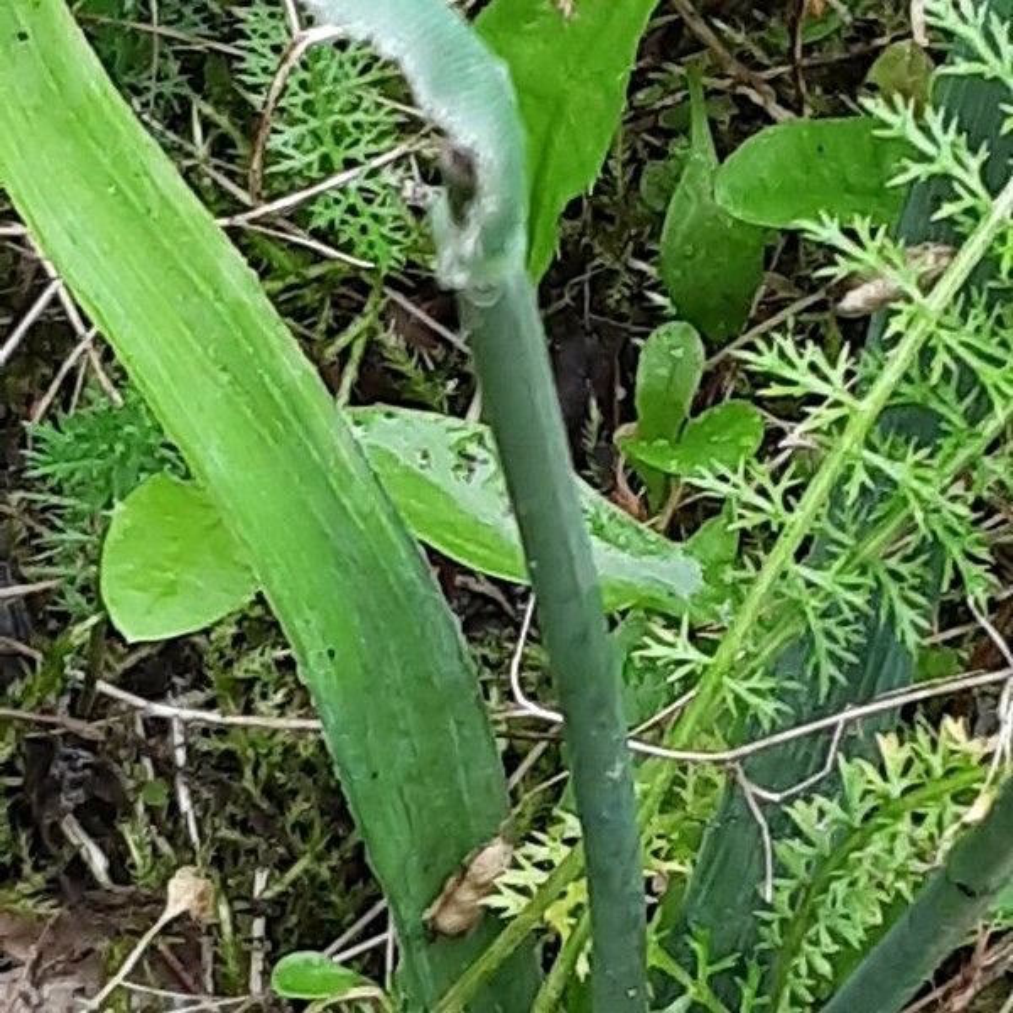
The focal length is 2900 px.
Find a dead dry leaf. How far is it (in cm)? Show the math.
Location: (888, 287)
Edge pixels: (838, 314), (953, 249)
Span in the image = sqrt((953 - 838)**2 + (314 - 249)**2) = 132 px
True span ~ 1.5 cm
Distance = focal length * true span / span in the image = 2900 * 1.5 / 132 = 33.0 cm
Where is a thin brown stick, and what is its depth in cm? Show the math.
Location: (203, 715)
Edge pixels: (95, 689), (318, 730)
Span in the image = sqrt((318 - 95)**2 + (730 - 689)**2) = 227 px
True span ~ 3.2 cm
Distance = focal length * true span / span in the image = 2900 * 3.2 / 227 = 40.9 cm
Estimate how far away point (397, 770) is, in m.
0.335
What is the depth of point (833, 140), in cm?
40.2
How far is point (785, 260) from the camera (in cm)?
46.0
